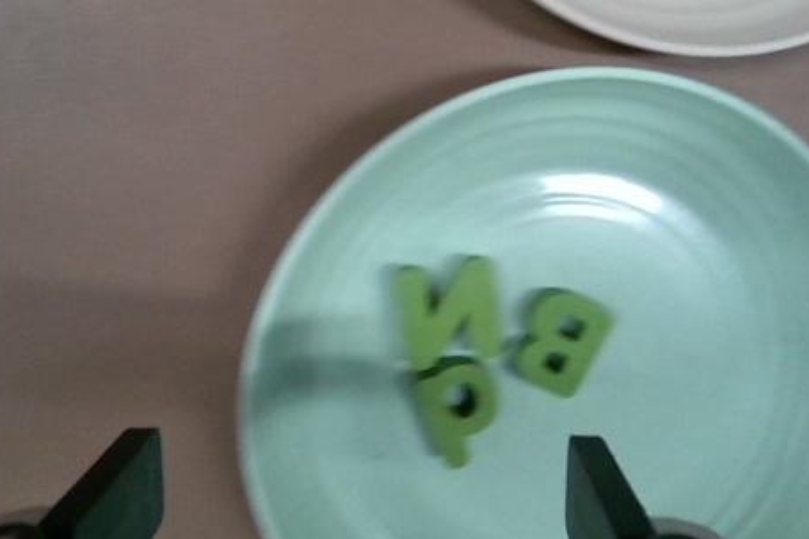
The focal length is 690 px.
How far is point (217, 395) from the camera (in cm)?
21.6
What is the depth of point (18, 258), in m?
0.203
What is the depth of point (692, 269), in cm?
22.1
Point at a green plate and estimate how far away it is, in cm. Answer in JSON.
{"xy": [642, 191], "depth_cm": 21.4}
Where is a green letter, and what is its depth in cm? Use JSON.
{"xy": [559, 349], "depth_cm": 21.2}
